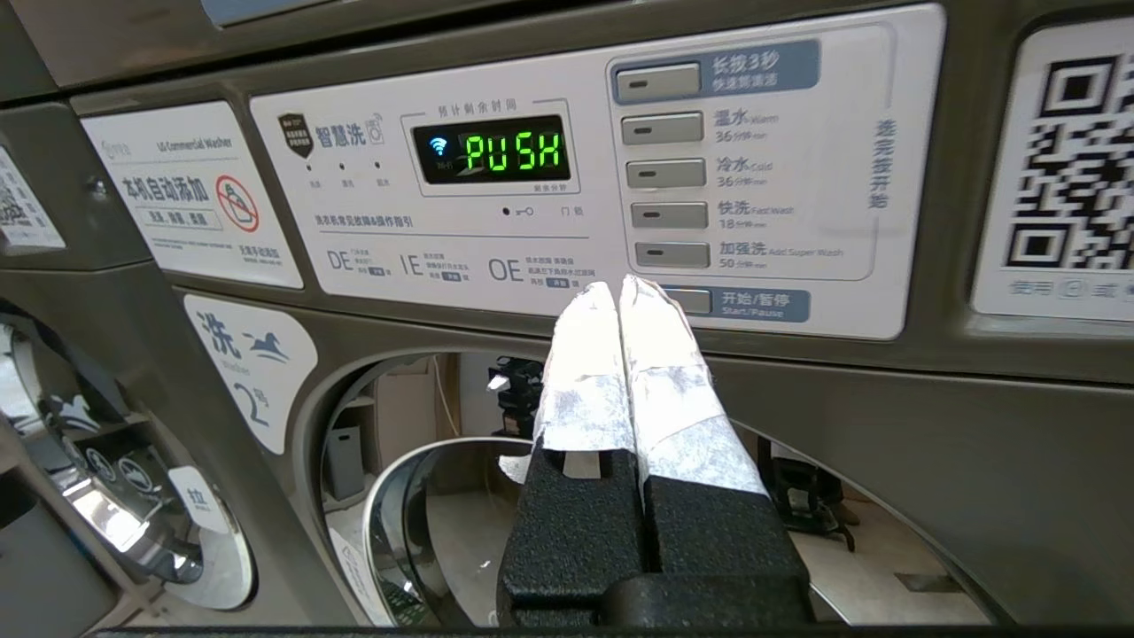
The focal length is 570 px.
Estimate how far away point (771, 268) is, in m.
0.222
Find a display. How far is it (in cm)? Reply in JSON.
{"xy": [498, 149], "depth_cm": 24.7}
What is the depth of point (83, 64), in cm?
34.0
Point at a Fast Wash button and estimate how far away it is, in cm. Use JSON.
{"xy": [174, 156], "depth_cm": 34.4}
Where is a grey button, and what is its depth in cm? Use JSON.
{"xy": [659, 82], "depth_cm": 20.2}
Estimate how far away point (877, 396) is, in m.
0.233
